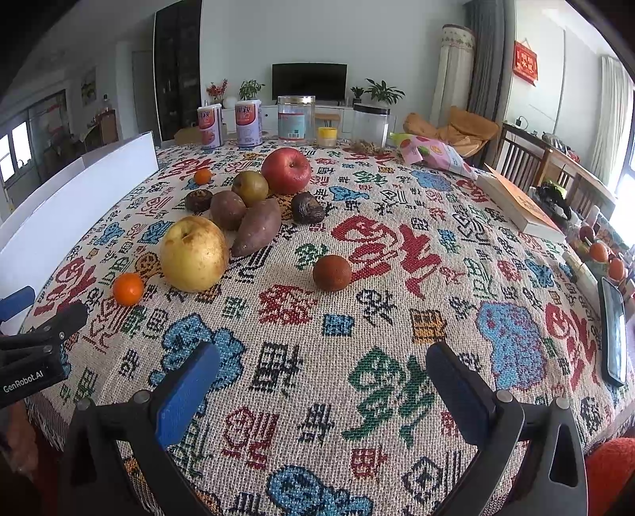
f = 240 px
- depth of the brown round fruit at pixel column 331, row 272: 7.5 inches
- depth of the big yellow apple at pixel column 193, row 254: 6.6 inches
- depth of the small orange at pixel column 127, row 289: 6.6 inches
- depth of the book at pixel column 519, row 203: 12.5 inches
- depth of the spot at pixel column 148, row 166: 15.6 inches
- depth of the red apple at pixel column 285, row 171: 11.5 inches
- the snack bag at pixel column 433, row 152 or the greenish fruit at pixel column 249, row 188 in front: the greenish fruit
